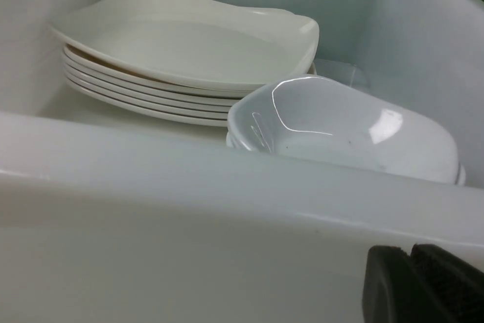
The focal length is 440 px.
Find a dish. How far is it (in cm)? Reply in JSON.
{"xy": [346, 129], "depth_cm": 29.6}
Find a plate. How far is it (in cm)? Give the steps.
Pixel: (183, 38)
Opposite edges: (74, 12), (309, 66)
Apparent span = sqrt((309 - 74)**2 + (66 - 12)**2) = 241 px
Actual span ~ 23.8 cm
Distance from the camera = focal length * actual span / apparent span = 440 * 23.8 / 241 = 43.5 cm
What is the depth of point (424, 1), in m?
0.439
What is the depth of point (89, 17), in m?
0.448
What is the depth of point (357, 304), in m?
0.144
